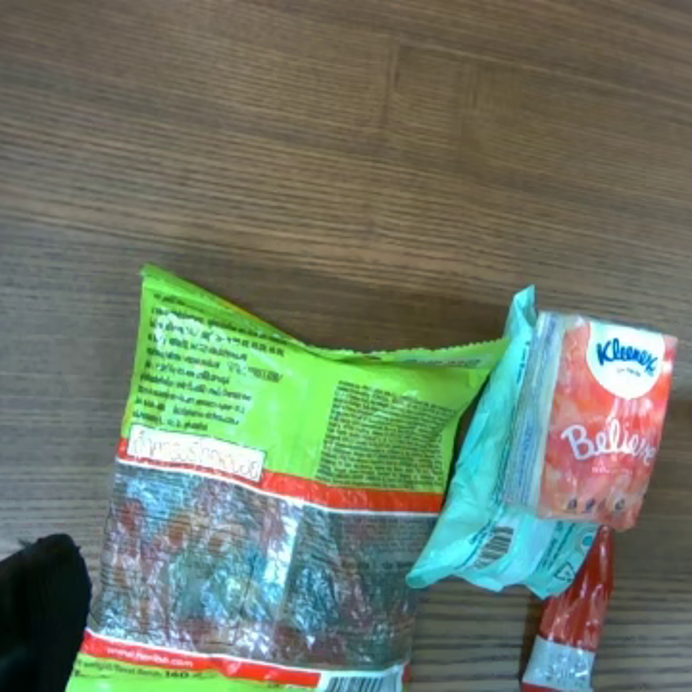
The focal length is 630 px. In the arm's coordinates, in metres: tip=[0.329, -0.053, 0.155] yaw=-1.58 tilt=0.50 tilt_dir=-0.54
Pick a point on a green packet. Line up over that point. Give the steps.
Green packet: pixel (287, 439)
Where the gripper would land: (298, 425)
Gap right in the image ≈ -0.004 m
Gap up in the image ≈ -0.005 m
Image right, in the arm's axes = (cos(yaw), sin(yaw)) = (cos(-1.58), sin(-1.58)) = (-0.009, -1.000)
Image up, in the arm's axes = (-sin(yaw), cos(yaw)) = (1.000, -0.009)
Move = gap right · image right + gap up · image up = -0.004 · (-0.009, -1.000) + (-0.005) · (1.000, -0.009) = (-0.005, 0.004) m
New position = tip + move = (0.329, -0.053) + (-0.005, 0.004) = (0.324, -0.049) m
Distance to move = √((-0.005)² + 0.004²) = 0.006 m
Lined up before the move (within 0.02 m)? 0.006 < 0.02, so yes
